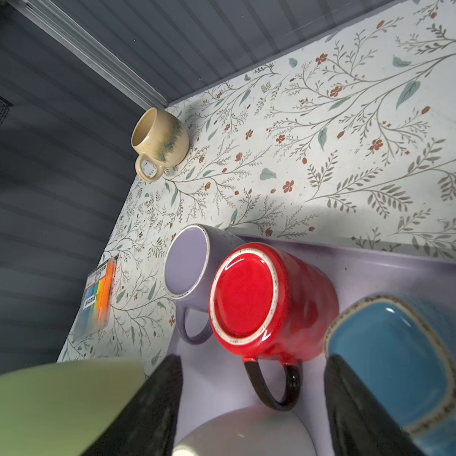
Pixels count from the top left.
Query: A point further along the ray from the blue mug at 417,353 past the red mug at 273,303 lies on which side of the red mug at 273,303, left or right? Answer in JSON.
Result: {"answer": "left"}
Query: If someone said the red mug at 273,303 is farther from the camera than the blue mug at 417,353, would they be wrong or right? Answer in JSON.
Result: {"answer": "right"}
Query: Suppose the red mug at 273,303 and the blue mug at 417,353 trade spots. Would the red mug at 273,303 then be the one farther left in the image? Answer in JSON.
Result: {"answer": "no"}
